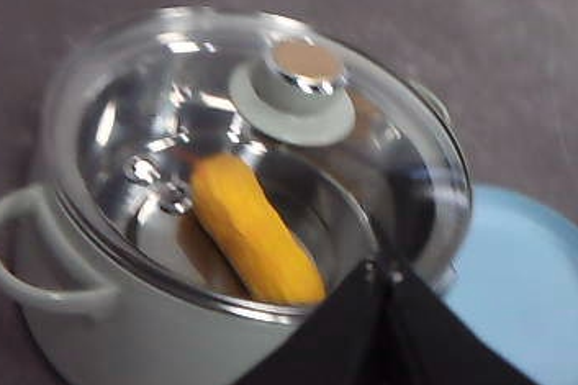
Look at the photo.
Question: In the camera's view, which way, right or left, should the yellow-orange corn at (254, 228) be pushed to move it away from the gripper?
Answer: left

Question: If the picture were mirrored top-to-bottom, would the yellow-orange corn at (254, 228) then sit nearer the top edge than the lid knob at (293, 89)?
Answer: yes

